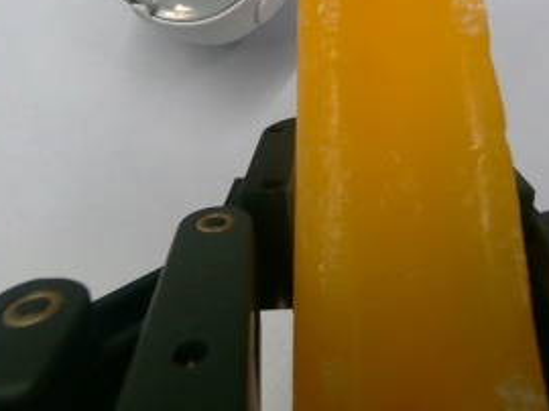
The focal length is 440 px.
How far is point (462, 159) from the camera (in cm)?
7.4
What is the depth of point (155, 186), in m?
0.227
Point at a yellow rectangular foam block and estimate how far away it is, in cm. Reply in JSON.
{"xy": [415, 340], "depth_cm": 6.6}
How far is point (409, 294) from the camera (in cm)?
6.8
